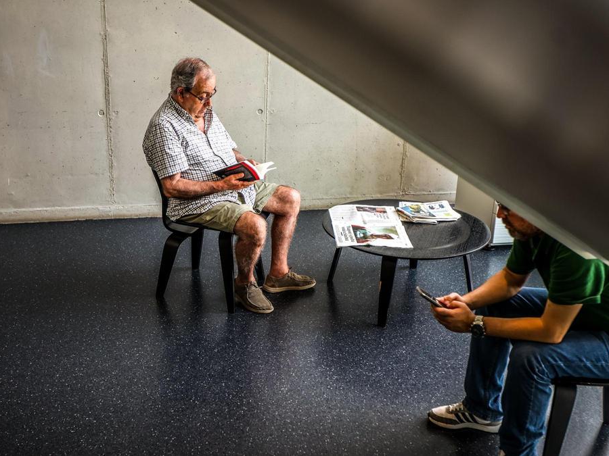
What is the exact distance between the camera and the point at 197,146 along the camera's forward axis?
3.21m

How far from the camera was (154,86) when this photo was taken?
14.4ft

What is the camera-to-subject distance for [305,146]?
484 cm

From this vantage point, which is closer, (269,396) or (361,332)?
(269,396)

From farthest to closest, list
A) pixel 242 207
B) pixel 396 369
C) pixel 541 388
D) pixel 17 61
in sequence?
pixel 17 61
pixel 242 207
pixel 396 369
pixel 541 388

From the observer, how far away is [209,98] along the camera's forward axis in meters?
3.24

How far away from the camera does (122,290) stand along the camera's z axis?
3.47m

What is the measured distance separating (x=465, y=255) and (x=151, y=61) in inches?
99.4

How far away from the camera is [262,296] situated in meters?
3.31

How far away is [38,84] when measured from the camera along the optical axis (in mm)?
4167

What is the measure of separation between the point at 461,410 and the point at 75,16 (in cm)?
341

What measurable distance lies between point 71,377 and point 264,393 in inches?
31.6

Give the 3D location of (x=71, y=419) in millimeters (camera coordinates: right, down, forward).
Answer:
(-859, 706, 2359)

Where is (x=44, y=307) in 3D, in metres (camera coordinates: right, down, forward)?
(-1.32, 0.40, 3.26)

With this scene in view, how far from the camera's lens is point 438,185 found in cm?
530

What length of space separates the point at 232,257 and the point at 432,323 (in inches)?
41.6

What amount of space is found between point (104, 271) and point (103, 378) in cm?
122

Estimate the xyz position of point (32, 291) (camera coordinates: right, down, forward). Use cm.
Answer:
(-145, 34, 343)

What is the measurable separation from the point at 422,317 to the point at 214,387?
1192mm

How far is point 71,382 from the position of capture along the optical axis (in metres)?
2.59

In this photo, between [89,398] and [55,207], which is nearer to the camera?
[89,398]

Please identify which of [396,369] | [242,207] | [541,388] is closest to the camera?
[541,388]

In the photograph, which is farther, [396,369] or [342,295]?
[342,295]
